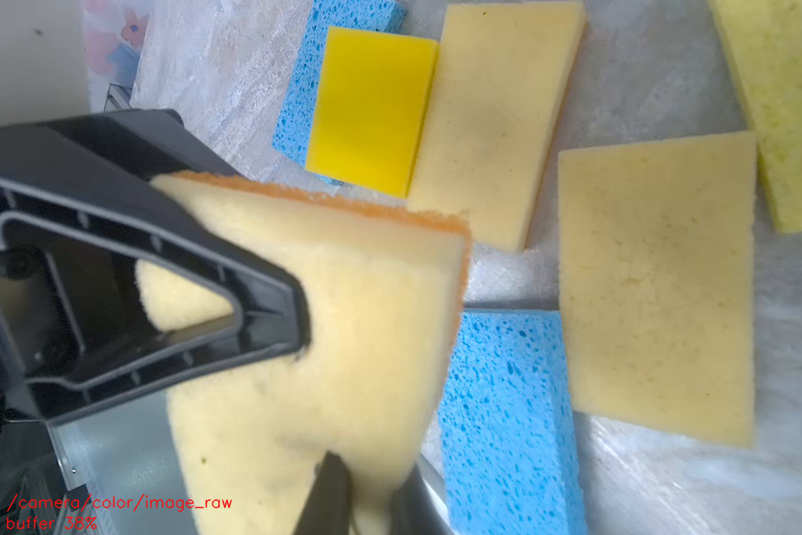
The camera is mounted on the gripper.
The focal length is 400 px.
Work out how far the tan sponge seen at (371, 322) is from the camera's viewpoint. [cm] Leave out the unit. 7.1
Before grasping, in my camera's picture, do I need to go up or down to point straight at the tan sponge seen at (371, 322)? up
